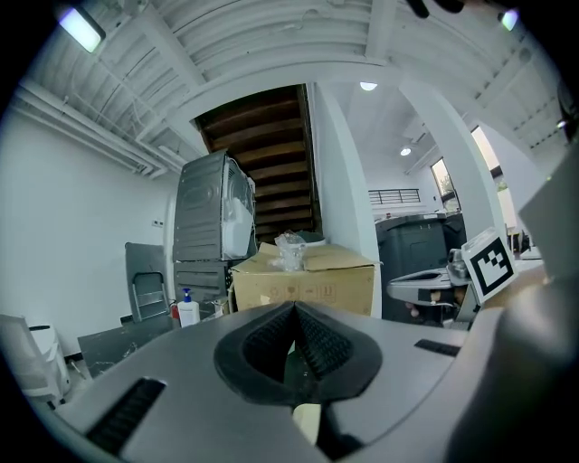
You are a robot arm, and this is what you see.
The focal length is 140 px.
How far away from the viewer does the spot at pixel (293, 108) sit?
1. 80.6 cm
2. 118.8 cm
2

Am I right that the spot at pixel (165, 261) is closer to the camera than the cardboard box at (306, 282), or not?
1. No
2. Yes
1

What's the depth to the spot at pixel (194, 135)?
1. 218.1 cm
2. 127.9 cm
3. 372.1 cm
2

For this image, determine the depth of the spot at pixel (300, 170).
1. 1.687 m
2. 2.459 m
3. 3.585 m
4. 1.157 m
1

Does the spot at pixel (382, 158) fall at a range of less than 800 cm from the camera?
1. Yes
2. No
1

